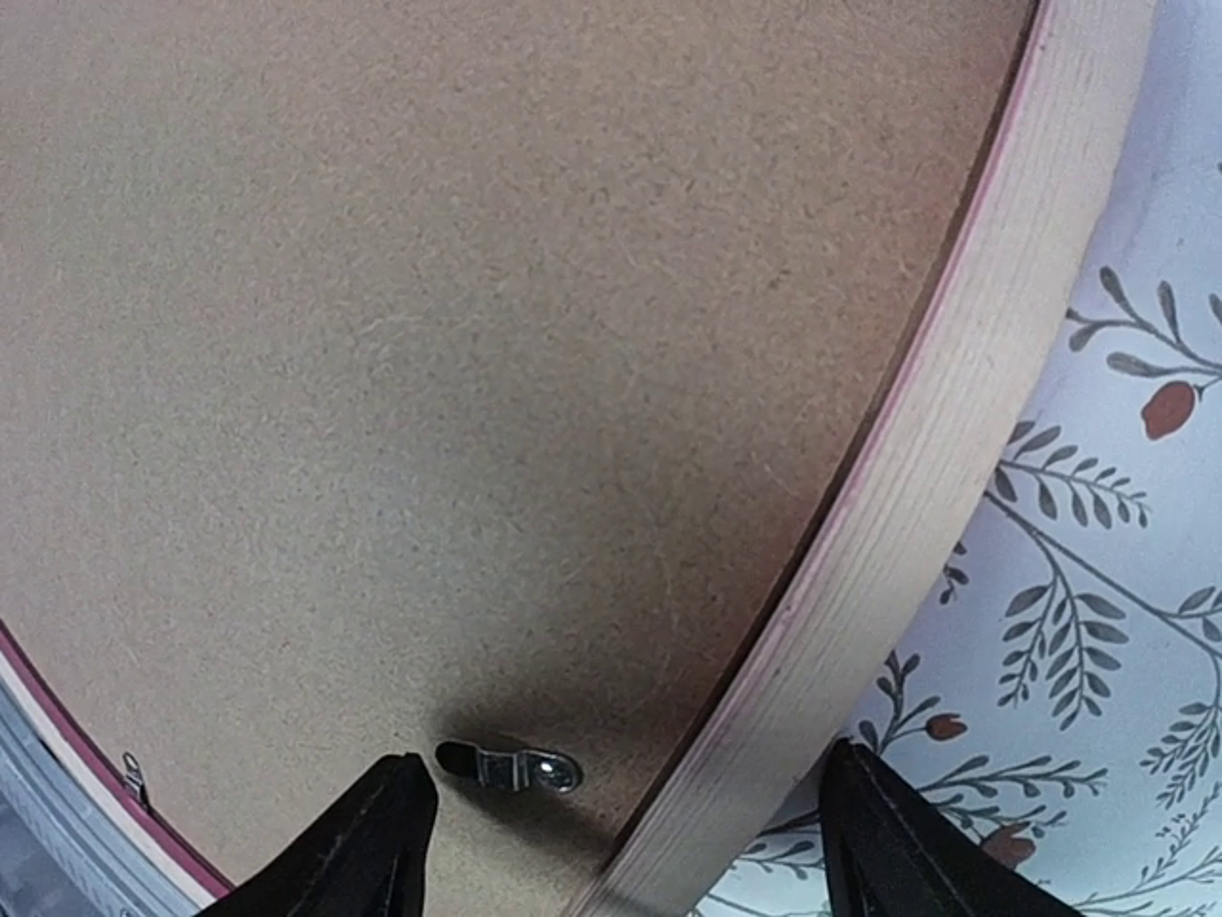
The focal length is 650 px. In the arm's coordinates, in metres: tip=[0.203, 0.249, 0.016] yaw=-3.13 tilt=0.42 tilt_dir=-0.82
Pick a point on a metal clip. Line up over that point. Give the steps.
Metal clip: pixel (527, 768)
Spot straight below the gripper: (628, 779)
Offset right in the image ≈ -0.017 m
Offset up in the image ≈ 0.000 m
Image right, in the arm's axes = (cos(yaw), sin(yaw)) = (cos(-3.13), sin(-3.13)) = (-1.000, -0.012)
Image up, in the arm's axes = (-sin(yaw), cos(yaw)) = (0.012, -1.000)
Move = offset right × image right + offset up × image up = -0.017 × (-1.000, -0.012) + 0.000 × (0.012, -1.000) = (0.017, 0.000) m
New position = tip + move = (0.203, 0.249) + (0.017, 0.000) = (0.220, 0.249) m
Distance to move = √(0.017² + 0.000²) = 0.017 m
Lined up before moving (within 0.02 m)? 0.017 < 0.02, so yes
